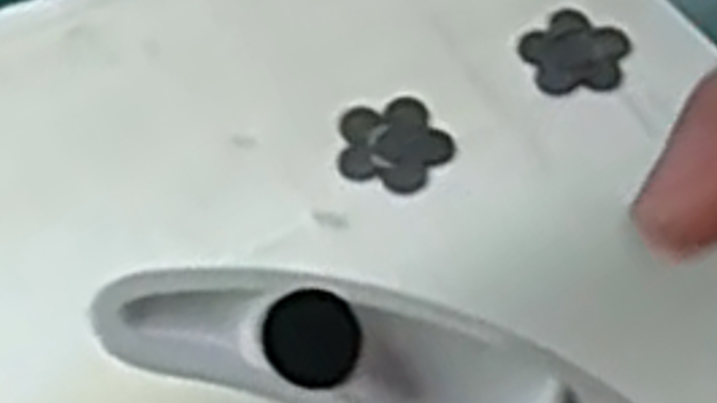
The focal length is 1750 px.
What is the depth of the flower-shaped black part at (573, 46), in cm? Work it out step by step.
Edge pixels: (516, 48), (631, 48)
Physical size ≈ 2.8 cm
Size in the image = 631 - 516 = 115 px
Depth = focal length * physical size / size in the image = 1750 * 2.8 / 115 = 42.6 cm
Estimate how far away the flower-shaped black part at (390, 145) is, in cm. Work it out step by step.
Edge pixels: (339, 153), (455, 153)
Physical size ≈ 2.6 cm
Size in the image = 455 - 339 = 116 px
Depth = focal length * physical size / size in the image = 1750 * 2.6 / 116 = 39.2 cm
